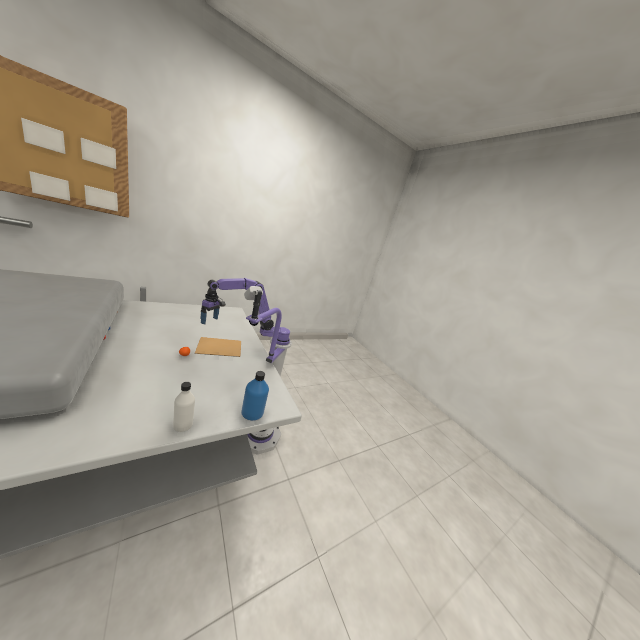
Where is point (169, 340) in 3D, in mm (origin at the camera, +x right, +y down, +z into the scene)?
(-1001, 136, 1531)

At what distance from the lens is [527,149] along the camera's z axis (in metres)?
2.523

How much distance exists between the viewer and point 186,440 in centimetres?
94.2

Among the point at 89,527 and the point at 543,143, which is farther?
the point at 543,143

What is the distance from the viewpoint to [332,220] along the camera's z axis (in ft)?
11.580

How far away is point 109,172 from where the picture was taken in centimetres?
208.5

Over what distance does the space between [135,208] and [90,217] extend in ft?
1.300

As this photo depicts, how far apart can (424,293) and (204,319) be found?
3.157m

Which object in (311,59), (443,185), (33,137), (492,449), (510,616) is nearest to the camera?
(510,616)

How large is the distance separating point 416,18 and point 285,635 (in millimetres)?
3868

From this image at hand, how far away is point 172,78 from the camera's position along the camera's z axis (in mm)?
2151

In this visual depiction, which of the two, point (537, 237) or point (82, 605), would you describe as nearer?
point (82, 605)

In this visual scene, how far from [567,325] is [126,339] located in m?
3.671

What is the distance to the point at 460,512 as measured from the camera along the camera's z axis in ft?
6.302

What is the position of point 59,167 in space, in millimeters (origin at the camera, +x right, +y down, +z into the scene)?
(-2192, -1283, 1938)

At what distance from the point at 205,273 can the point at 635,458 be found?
179.12 inches

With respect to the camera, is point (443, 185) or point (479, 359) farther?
point (443, 185)

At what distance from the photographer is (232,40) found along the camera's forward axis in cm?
223.0

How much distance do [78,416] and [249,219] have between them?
2.659 metres

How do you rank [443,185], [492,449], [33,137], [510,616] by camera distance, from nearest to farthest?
[510,616] → [33,137] → [492,449] → [443,185]

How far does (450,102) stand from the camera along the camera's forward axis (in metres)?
2.423

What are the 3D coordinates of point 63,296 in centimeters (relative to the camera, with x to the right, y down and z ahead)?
(-150.3, -13.8, 134.9)

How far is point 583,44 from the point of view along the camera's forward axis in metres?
1.541
